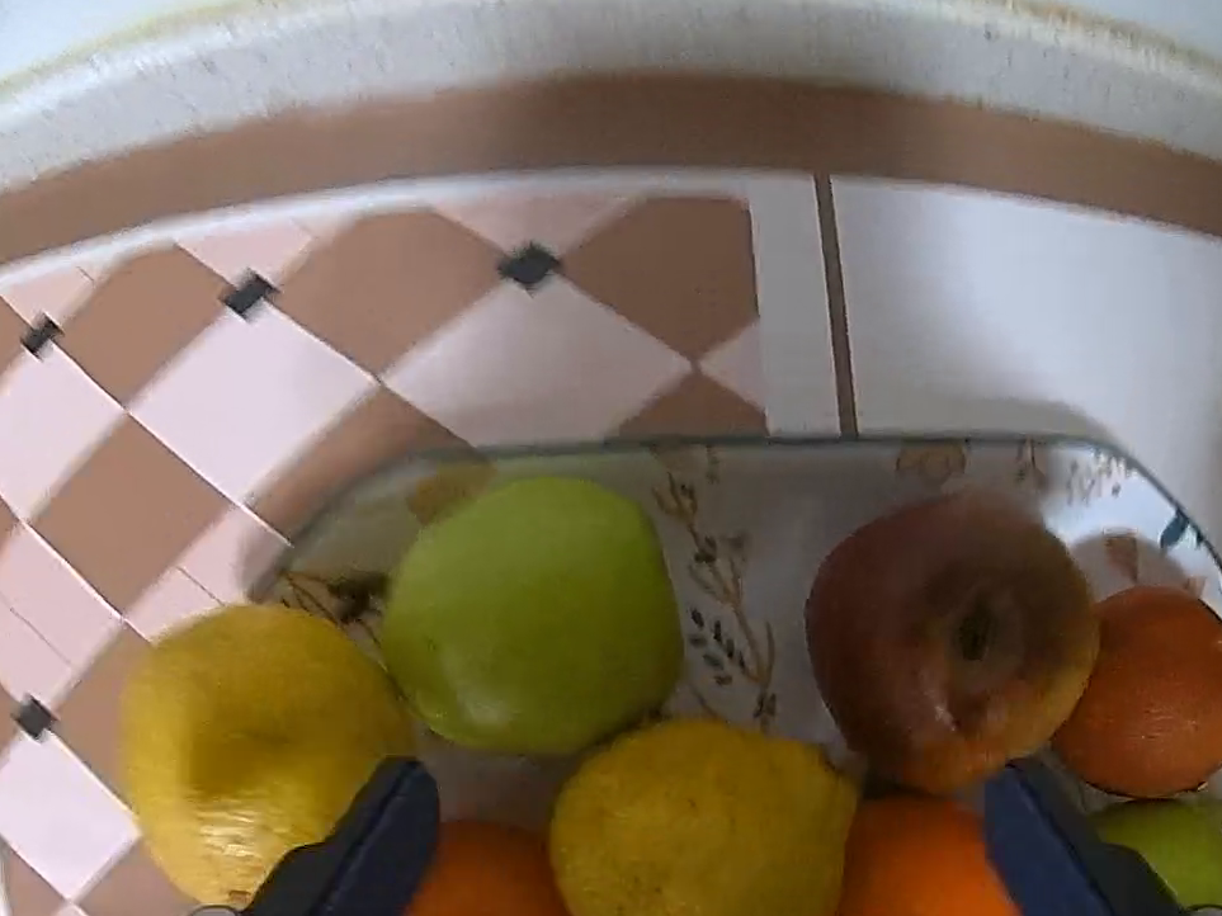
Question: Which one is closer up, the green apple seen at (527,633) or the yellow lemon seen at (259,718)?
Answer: yellow lemon

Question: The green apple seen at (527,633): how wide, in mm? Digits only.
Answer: 56

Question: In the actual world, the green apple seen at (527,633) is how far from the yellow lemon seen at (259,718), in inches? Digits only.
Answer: 2.0

